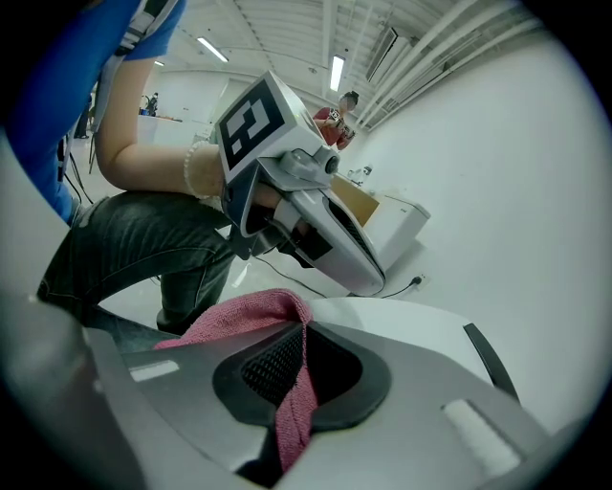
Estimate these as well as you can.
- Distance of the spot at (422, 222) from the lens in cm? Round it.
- Approx. 60 cm.
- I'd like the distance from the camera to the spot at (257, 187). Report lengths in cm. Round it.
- Approx. 10 cm.
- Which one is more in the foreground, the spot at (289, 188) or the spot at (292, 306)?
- The spot at (289, 188).
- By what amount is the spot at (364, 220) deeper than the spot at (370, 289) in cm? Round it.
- Approx. 97 cm.
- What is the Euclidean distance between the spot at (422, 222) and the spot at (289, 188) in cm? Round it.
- Approx. 78 cm.
